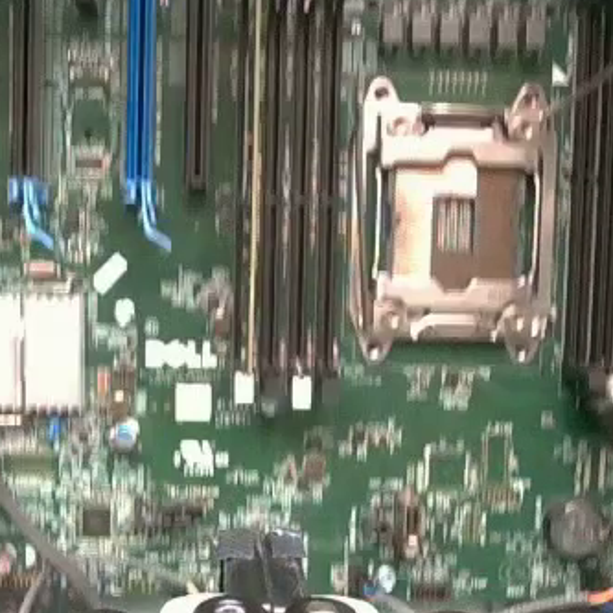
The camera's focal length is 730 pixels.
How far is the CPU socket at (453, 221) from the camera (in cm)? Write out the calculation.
True size ≈ 8.7 cm
Edges: (453, 105), (453, 341)
Apparent size = 341 - 105 = 236 px
Depth = focal length × true size / apparent size = 730 × 8.7 / 236 = 26.9 cm
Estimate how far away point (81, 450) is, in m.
0.273
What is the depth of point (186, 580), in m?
0.276
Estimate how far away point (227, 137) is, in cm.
26.8
